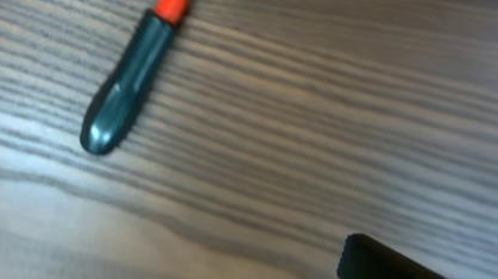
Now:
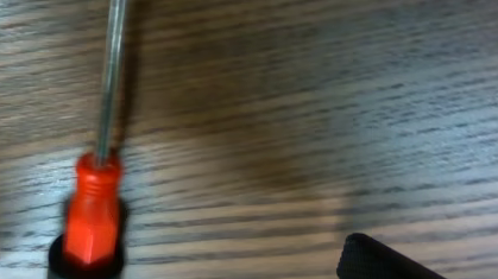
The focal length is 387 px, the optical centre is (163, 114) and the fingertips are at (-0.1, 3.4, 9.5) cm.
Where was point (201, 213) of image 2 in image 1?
[226, 30]
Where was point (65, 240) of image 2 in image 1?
[159, 2]
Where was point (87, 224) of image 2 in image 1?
out of view
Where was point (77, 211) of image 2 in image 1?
out of view
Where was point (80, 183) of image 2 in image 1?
out of view
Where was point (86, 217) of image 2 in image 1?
out of view
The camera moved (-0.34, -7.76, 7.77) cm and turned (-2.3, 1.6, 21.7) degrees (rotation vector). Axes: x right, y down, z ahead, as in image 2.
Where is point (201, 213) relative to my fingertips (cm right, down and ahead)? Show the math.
Match in image 1: (226, 30)
Lens distortion: small
Without the rotation = (226, 30) rotated by (2.3, -1.6, -21.7) degrees = (177, -1)
Disparity in y = -1 - 213 = -214 px
Pixels from centre = -1 - 114 = -115 px
Depth = (focal length × move down - pixels from centre × move ahead) / disparity = (387 × (-7.76) - (-115) × 7.77) / (-214) = (-3003.12 - (-893.55)) / (-214) = -2109.57 / (-214) = 9.9 cm
Right of the camera = (x - centre x) × depth / focal length = (201 - 163) × 9.9 / 387 = 1.0 cm
Down from the camera = (y - centre y) × depth / focal length = (213 - 114) × 9.9 / 387 = 2.5 cm
Offset = (right, down, depth) - fingertips = (1.0, 2.5, 9.9) - (-0.1, 3.4, 9.5) = (1.1, -0.9, 0.4) cm
Would closing now pinch that exact spot? maybe
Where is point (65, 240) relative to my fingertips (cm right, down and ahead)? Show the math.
Match in image 1: (159, 2)
Lens distortion: small
Without the rotation = (159, 2) rotated by (2.3, -1.6, -21.7) degrees = (104, -3)
Disparity in y = -3 - 240 = -243 px
Pixels from centre = -3 - 114 = -117 px
Depth = (focal length × move down - pixels from centre × move ahead) / disparity = (387 × (-7.76) - (-117) × 7.77) / (-243) = (-3003.12 - (-909.09)) / (-243) = -2094.03 / (-243) = 8.6 cm
Right of the camera = (x - centre x) × depth / focal length = (65 - 163) × 8.6 / 387 = -2.2 cm
Down from the camera = (y - centre y) × depth / focal length = (240 - 114) × 8.6 / 387 = 2.8 cm
Offset = (right, down, depth) - fingertips = (-2.2, 2.8, 8.6) - (-0.1, 3.4, 9.5) = (-2.1, -0.6, -0.9) cm
Would closing now pinch that exact spot? maybe
